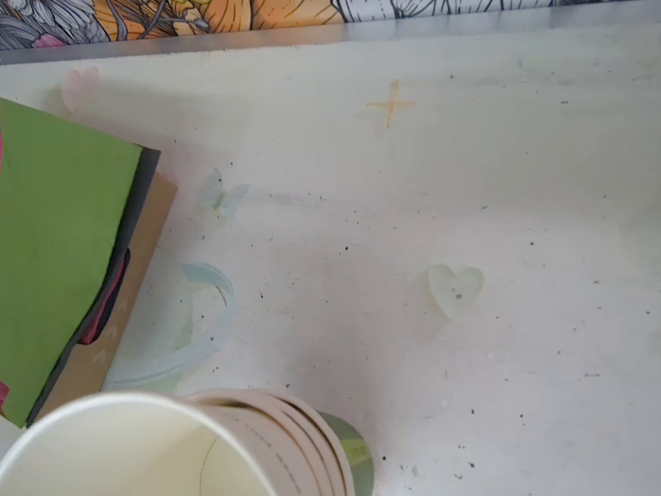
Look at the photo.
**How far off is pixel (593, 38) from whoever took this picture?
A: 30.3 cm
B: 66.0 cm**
A

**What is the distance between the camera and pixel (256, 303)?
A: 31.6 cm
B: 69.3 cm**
A

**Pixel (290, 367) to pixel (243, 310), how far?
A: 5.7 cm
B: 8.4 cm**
A

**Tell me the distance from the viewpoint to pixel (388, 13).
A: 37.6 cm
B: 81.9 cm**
A

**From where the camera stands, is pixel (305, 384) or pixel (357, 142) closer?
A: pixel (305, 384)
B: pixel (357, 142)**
A

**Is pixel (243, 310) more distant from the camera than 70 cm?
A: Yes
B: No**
B

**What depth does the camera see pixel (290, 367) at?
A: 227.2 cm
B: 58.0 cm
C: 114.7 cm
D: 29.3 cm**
D

